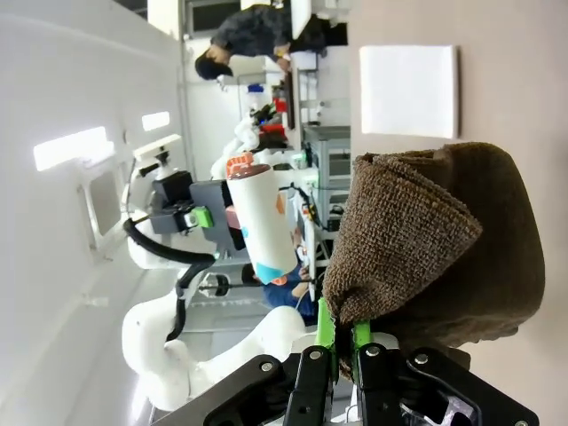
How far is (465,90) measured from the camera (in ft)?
0.922

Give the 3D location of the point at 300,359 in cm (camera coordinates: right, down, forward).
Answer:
(0.7, 4.6, 10.3)

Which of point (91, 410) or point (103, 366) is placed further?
point (103, 366)

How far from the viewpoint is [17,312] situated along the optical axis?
1.417 m

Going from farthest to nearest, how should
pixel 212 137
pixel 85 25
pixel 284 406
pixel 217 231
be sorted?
pixel 212 137 > pixel 85 25 > pixel 217 231 > pixel 284 406

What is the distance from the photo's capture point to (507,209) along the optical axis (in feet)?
0.366

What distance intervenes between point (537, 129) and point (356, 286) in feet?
0.705

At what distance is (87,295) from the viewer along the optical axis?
2.231 metres

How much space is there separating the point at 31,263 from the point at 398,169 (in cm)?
223.4

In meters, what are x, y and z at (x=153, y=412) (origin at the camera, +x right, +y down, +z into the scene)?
(-1.269, 1.913, 2.715)

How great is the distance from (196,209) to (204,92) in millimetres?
5136

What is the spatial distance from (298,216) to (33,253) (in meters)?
2.114

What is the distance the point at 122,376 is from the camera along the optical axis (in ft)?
8.230

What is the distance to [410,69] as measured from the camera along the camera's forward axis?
298mm

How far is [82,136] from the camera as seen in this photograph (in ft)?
7.495

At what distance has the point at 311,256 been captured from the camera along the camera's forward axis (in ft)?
7.896

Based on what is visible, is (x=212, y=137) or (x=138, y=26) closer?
(x=138, y=26)

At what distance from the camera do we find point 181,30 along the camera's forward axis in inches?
173.57

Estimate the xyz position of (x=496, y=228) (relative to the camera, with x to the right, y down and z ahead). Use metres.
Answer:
(0.090, 0.002, 0.113)

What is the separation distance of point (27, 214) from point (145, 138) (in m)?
2.202

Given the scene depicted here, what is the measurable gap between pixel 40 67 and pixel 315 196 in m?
2.197

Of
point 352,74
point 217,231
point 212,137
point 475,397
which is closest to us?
point 475,397

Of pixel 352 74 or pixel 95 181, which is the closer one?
pixel 352 74
